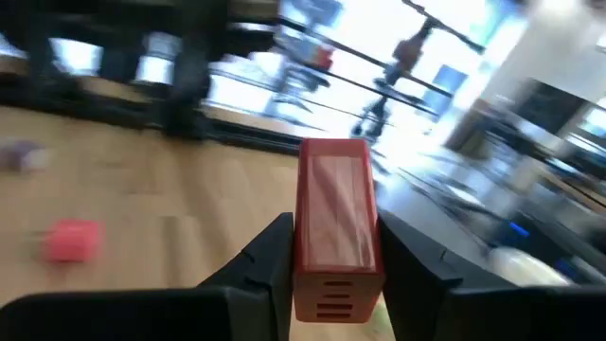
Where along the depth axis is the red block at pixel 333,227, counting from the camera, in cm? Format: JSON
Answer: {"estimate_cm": 9.6}
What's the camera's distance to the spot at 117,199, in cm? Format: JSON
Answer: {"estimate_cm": 40.4}
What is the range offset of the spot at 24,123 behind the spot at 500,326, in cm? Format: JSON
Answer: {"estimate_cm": 39.9}
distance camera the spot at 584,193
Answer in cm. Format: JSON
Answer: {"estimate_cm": 274.5}
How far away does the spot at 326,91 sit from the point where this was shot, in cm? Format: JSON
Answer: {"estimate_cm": 352.7}
